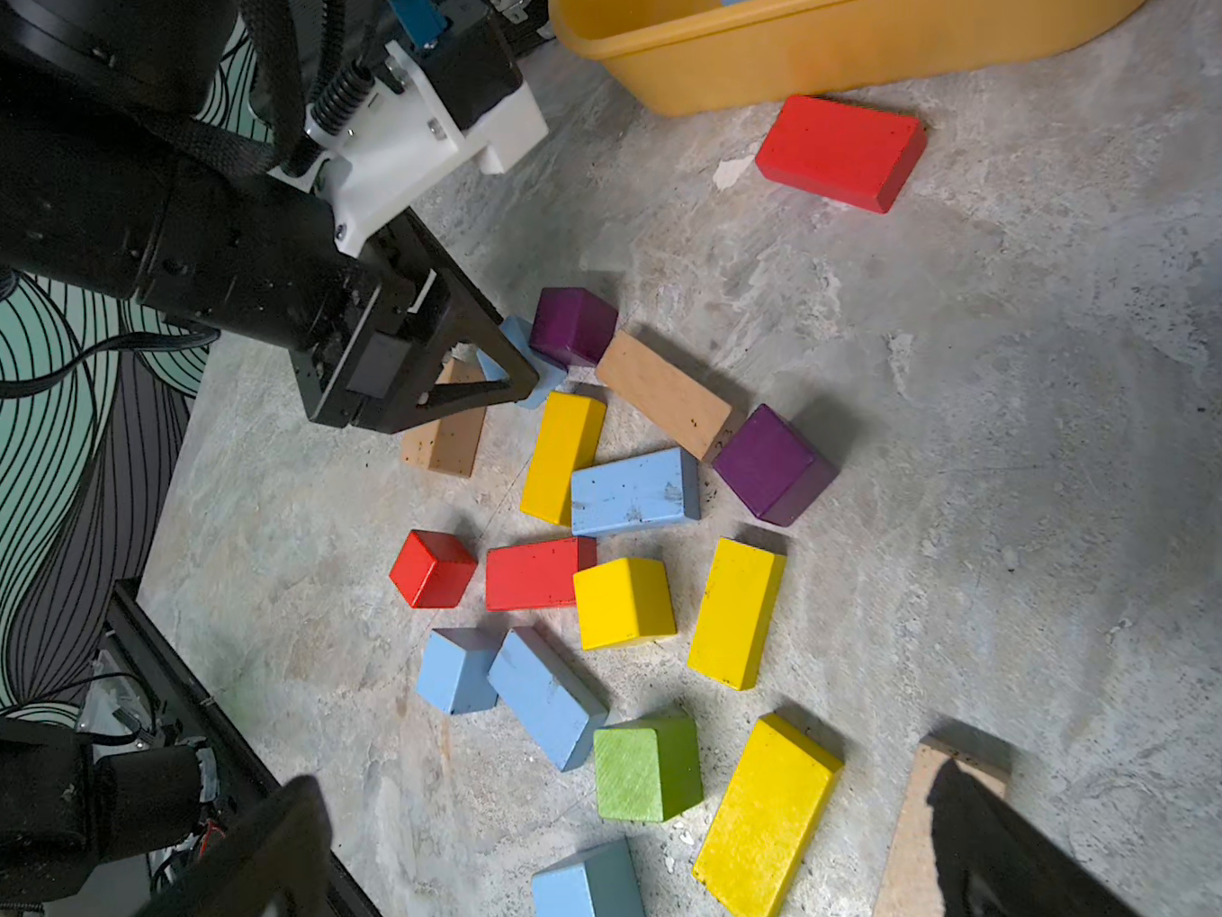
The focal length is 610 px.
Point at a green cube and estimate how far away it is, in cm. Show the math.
Location: (643, 752)
Edges: (595, 773), (698, 763)
Apparent size = sqrt((698 - 595)^2 + (773 - 763)^2) = 103 px
Real size ≈ 4.0 cm
Distance from the camera = focal length * real size / apparent size = 610 * 4.0 / 103 = 23.7 cm
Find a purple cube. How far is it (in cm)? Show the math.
Location: (776, 471)
Edges: (735, 436), (809, 504)
Apparent size = sqrt((809 - 735)^2 + (504 - 436)^2) = 100 px
Real size ≈ 3.6 cm
Distance from the camera = focal length * real size / apparent size = 610 * 3.6 / 100 = 22.0 cm
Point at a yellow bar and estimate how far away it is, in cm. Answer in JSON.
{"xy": [572, 418], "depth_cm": 29.6}
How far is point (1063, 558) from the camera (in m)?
0.190
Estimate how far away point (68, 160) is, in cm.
17.2
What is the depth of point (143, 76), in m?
0.167
